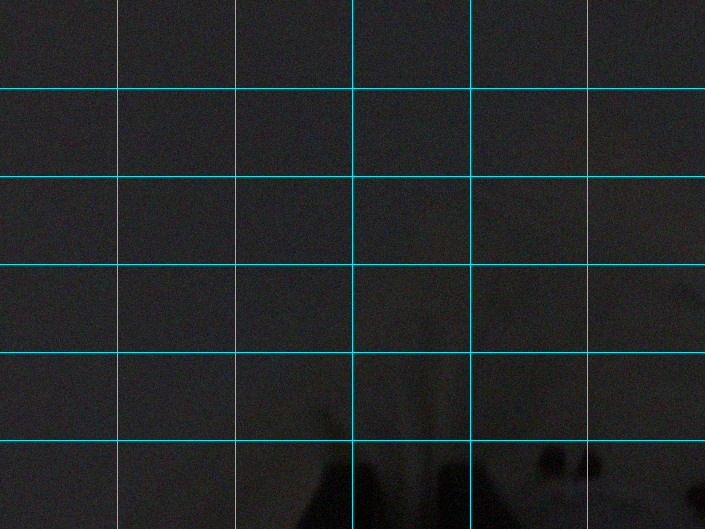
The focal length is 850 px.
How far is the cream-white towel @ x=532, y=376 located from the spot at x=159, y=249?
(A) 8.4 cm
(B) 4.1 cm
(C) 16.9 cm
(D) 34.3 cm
(A) 8.4 cm

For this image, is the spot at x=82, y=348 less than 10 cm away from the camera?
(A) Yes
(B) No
(B) No

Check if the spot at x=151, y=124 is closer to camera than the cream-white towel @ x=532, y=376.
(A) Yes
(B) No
(B) No

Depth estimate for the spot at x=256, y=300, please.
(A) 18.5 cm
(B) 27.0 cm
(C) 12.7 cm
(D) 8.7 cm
(A) 18.5 cm

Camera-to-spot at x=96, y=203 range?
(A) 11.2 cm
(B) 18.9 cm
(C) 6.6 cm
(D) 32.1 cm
(B) 18.9 cm

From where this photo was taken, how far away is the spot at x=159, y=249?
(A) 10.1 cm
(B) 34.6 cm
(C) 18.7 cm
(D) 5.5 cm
(C) 18.7 cm

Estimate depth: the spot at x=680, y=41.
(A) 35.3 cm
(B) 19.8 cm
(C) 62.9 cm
(B) 19.8 cm

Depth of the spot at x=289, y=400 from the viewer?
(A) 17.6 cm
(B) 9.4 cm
(A) 17.6 cm

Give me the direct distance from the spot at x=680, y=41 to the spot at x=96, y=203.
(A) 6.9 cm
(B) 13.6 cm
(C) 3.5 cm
(B) 13.6 cm

